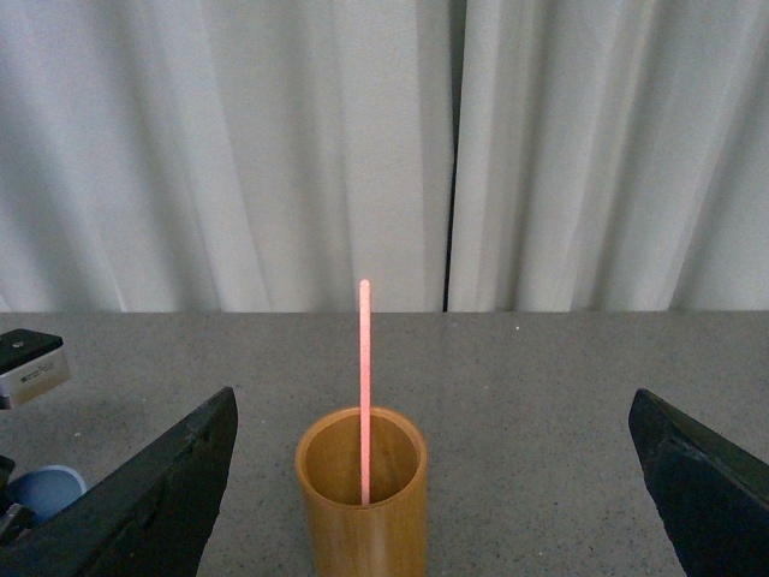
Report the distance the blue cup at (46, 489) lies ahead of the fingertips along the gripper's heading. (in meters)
0.130 m
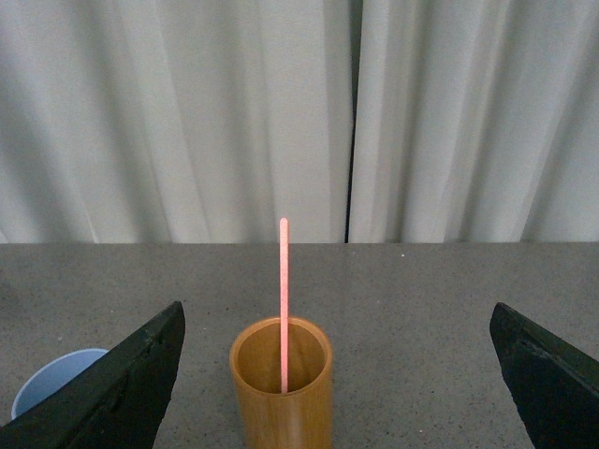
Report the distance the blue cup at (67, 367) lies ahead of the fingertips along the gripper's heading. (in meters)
0.140 m
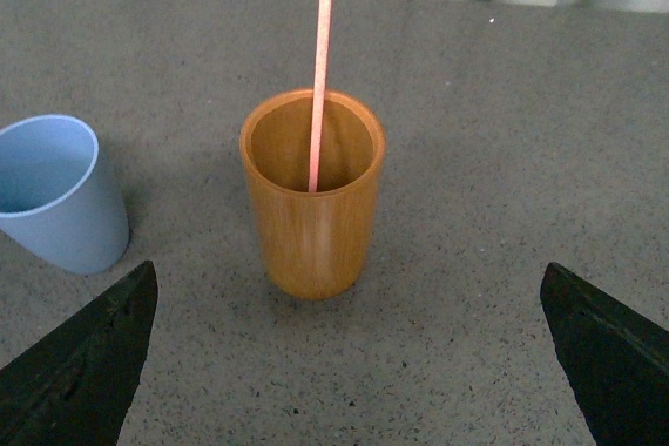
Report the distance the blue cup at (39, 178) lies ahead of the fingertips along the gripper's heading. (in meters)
0.197 m
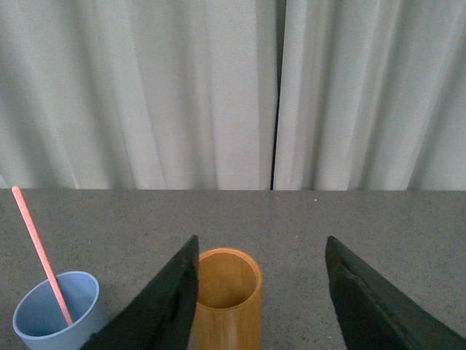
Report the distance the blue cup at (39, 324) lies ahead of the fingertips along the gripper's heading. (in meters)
0.113 m
